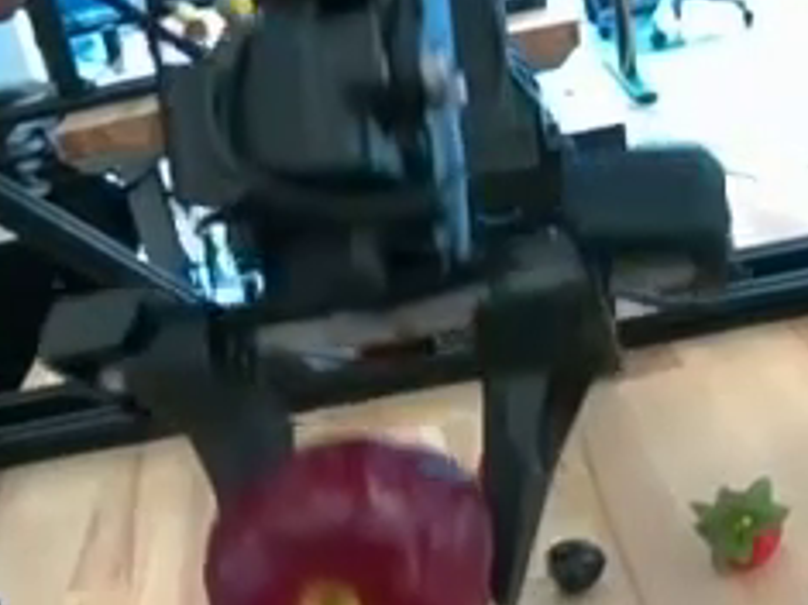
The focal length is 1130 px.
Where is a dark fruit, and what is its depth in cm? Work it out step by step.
Location: (352, 541)
Opposite edges: (204, 577), (486, 577)
Size in the image = 486 - 204 = 282 px
Real size ≈ 6.2 cm
Distance from the camera = focal length * real size / size in the image = 1130 * 6.2 / 282 = 24.8 cm
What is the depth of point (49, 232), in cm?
64.0
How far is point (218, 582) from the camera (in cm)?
24.8
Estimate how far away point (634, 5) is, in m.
4.46
